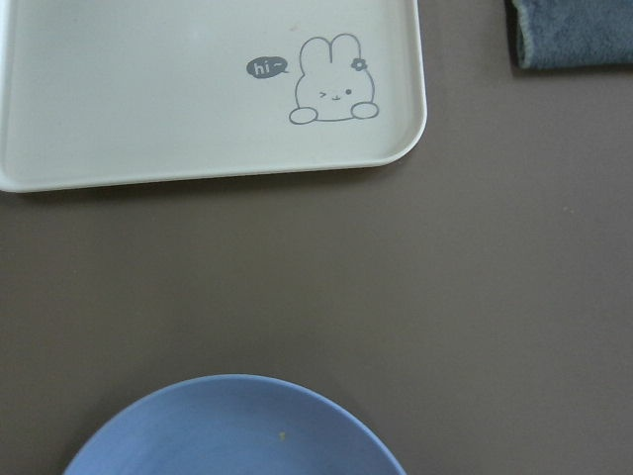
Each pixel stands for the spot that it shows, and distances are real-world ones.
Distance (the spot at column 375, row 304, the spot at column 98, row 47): 27.2 cm
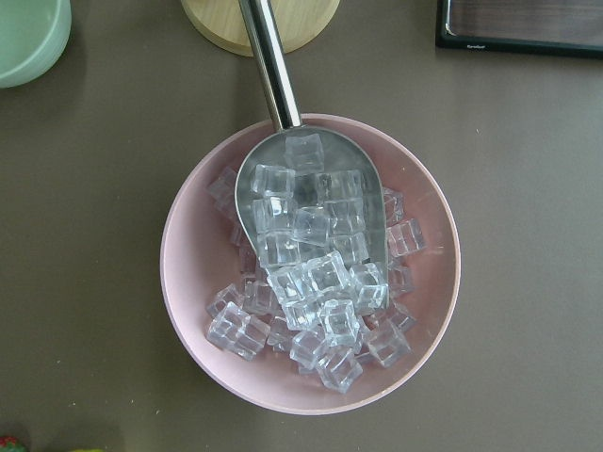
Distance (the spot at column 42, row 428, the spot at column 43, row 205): 19.5 cm
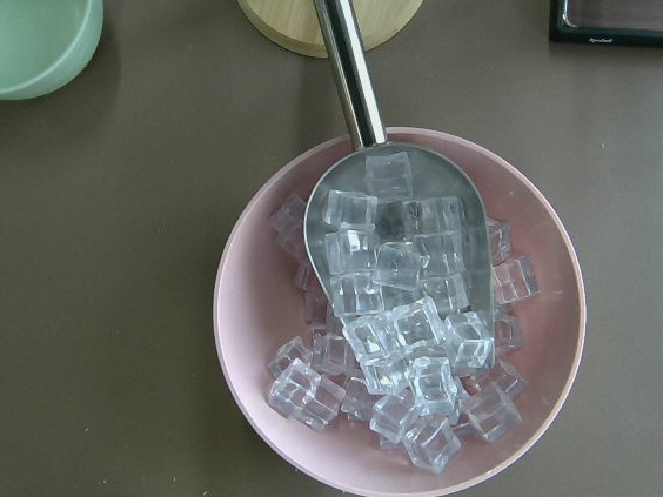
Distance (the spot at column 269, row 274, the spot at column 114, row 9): 24.4 cm
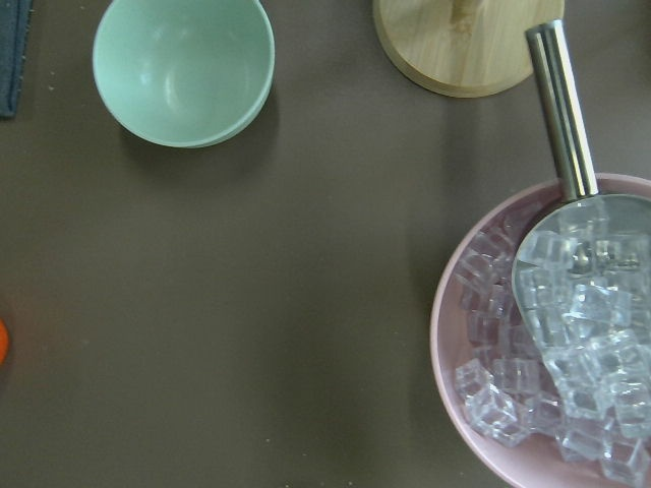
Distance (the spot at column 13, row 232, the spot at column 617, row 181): 46.0 cm
